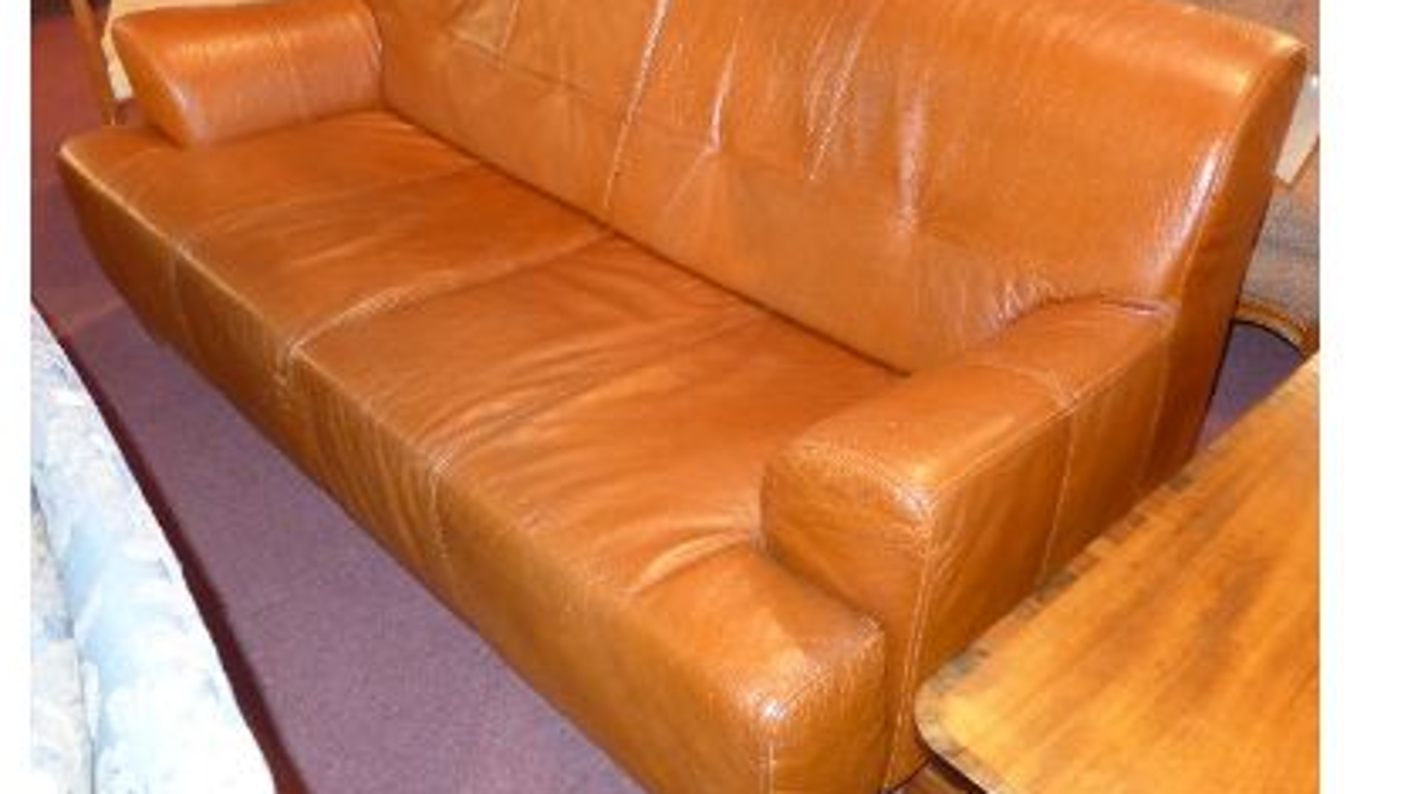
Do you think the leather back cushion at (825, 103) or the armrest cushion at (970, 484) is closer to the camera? the armrest cushion
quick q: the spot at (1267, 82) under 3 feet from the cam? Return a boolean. false
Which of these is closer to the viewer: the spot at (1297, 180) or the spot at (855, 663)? the spot at (855, 663)
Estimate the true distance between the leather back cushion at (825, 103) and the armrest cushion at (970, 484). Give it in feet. 2.4 feet
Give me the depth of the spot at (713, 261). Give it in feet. 7.5 feet
